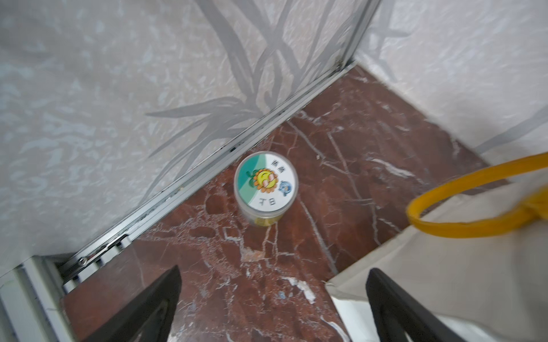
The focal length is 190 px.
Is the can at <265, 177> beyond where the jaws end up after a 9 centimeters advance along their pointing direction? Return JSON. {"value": true}
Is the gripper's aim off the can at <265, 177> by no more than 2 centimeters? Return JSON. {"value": false}
